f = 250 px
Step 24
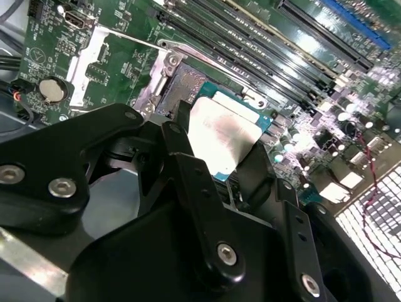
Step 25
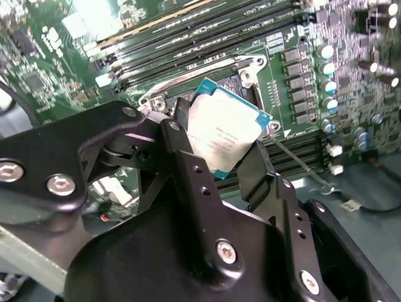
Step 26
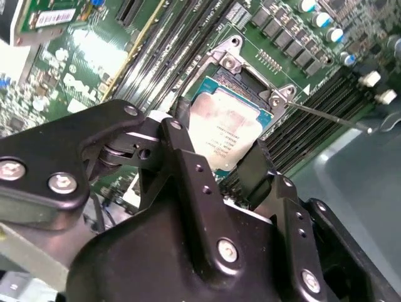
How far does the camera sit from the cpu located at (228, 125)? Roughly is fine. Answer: 0.15 m.
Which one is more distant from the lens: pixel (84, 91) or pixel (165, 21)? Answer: Pixel (84, 91).
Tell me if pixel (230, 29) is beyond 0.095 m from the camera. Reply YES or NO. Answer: YES.
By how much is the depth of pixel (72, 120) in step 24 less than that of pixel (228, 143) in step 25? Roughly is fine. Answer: 0.06 m.
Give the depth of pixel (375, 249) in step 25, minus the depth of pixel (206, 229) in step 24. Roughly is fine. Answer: 0.10 m.
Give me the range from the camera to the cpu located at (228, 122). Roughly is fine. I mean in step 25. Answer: 0.15 m.
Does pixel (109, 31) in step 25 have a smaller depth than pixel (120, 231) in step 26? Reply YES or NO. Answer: NO.
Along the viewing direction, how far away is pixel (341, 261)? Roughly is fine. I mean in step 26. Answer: 0.09 m.
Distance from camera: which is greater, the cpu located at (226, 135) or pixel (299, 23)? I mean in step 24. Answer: Pixel (299, 23).
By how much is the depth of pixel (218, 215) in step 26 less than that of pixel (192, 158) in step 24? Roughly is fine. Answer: 0.02 m.
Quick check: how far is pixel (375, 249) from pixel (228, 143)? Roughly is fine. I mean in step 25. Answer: 0.12 m.
